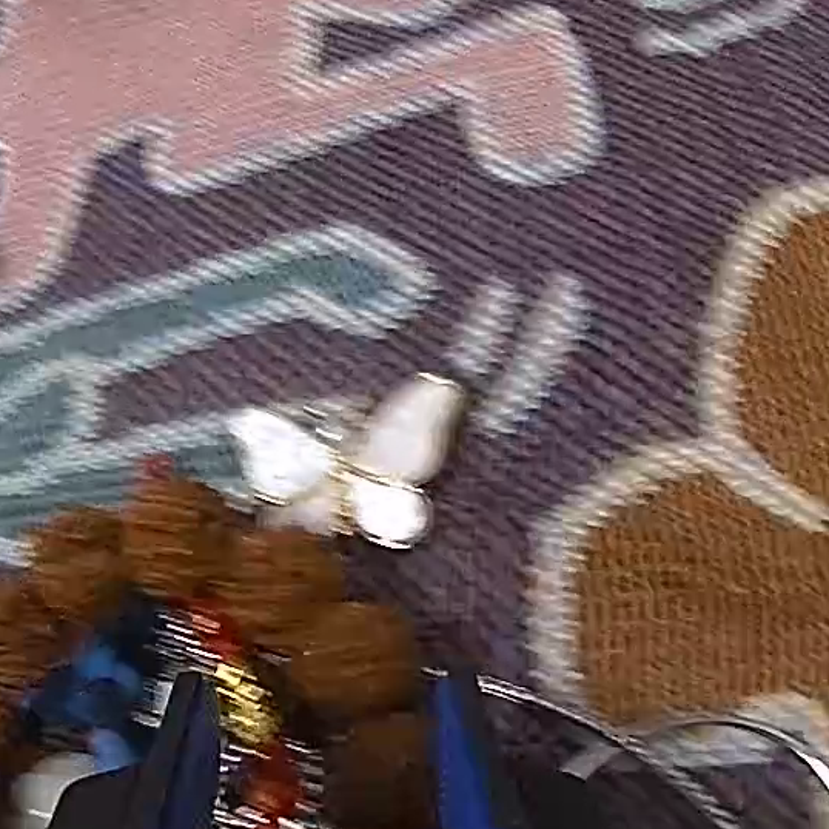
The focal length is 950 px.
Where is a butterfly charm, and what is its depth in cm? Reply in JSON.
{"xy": [319, 476], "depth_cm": 16.5}
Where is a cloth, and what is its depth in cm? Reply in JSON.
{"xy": [721, 136], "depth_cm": 17.3}
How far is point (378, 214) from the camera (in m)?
0.196
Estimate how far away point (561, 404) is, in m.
0.160
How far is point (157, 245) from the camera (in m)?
0.217
